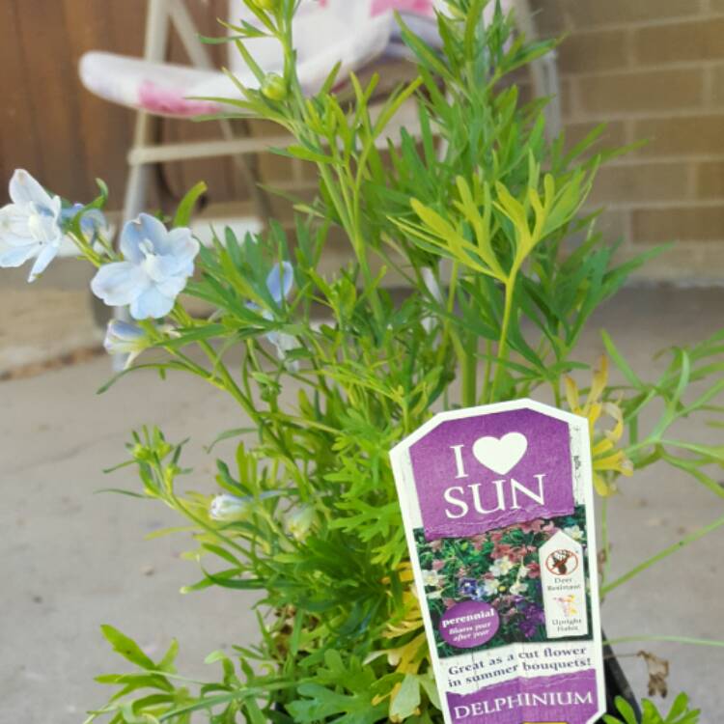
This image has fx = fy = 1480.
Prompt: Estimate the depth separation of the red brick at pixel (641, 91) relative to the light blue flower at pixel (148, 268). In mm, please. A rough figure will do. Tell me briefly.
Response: by 1784 millimetres

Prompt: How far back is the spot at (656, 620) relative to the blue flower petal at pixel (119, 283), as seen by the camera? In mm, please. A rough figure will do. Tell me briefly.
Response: Around 609 millimetres, I think.

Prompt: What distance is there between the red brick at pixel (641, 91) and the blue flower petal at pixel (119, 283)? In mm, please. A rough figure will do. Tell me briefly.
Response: ~1909 millimetres

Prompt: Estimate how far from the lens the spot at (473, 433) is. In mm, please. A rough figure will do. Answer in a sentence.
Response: The spot at (473, 433) sits about 616 millimetres away.

